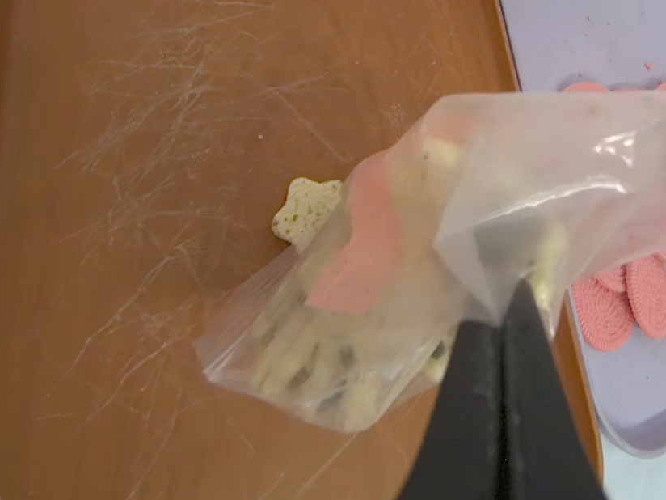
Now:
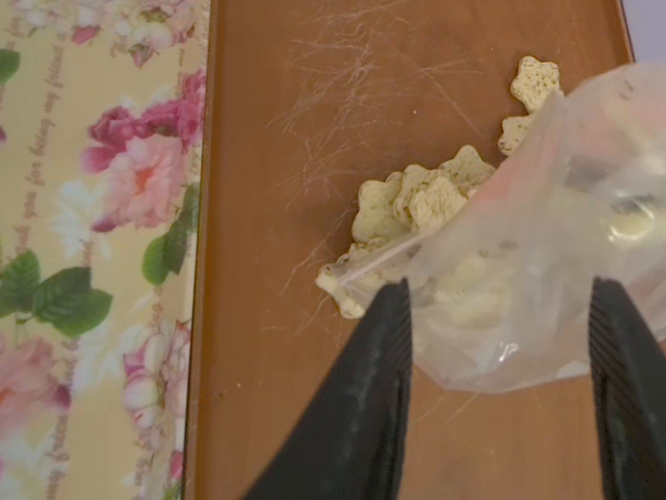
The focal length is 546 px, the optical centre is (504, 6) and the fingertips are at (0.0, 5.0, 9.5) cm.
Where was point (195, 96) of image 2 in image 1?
out of view
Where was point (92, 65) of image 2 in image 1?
out of view
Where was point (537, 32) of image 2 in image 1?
[409, 44]
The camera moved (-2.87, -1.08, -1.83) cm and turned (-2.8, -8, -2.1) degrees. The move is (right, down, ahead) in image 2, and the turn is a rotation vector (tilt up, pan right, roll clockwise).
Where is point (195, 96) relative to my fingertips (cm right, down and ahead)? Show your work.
In image 1: out of view, so can't triangulate
Estimated depth ≈ 21.6 cm
Right of the camera ≈ -12.3 cm
Down from the camera ≈ 3.4 cm
From the fingertips = (right, down, depth) − fingertips = (-12.3, 3.4, 21.6) − (0.0, 5.0, 9.5) = (-12.3, -1.6, 12.1) cm
Would the fingertips close on that exact spot? no
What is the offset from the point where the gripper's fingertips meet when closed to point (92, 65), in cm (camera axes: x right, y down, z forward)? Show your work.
In image 1: out of view, so can't triangulate
Estimated depth ≈ 21.3 cm
Right of the camera = (x − centre x) × depth ÷ focal length = (92 − 504) × 21.3 ÷ 546 = -16.1 cm
Down from the camera = (y − centre y) × depth ÷ focal length = (65 − 6) × 21.3 ÷ 546 = 2.3 cm
From the fingertips = (right, down, depth) − fingertips = (-16.1, 2.3, 21.3) − (0.0, 5.0, 9.5) = (-16.1, -2.7, 11.8) cm
Would the fingertips close on that exact spot? no
